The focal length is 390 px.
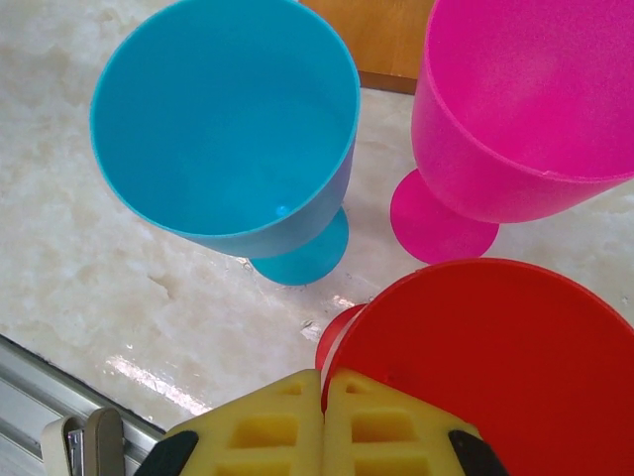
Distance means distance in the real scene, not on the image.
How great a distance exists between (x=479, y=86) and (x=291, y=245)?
0.109 meters

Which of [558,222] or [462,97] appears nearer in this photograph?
[462,97]

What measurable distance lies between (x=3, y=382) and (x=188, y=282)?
0.490 ft

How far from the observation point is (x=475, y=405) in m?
0.125

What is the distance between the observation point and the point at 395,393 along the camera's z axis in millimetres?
77

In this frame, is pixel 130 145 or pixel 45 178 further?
pixel 45 178

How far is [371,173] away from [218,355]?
16.7 centimetres

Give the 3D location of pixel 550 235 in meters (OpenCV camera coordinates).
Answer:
(0.158, -0.005, 0.263)

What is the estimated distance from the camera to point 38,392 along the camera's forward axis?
0.887ft

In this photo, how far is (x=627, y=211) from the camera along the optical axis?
262 millimetres

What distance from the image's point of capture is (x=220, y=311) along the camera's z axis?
0.889 ft

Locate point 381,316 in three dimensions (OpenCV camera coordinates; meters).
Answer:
(0.019, 0.022, 0.113)

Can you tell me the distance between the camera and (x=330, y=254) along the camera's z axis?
0.885ft

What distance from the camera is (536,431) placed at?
0.381 feet

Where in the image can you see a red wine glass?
(495,367)

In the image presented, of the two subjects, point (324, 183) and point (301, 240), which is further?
point (301, 240)

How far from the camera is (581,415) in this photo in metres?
0.108

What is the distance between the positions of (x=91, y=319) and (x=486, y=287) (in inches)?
10.72
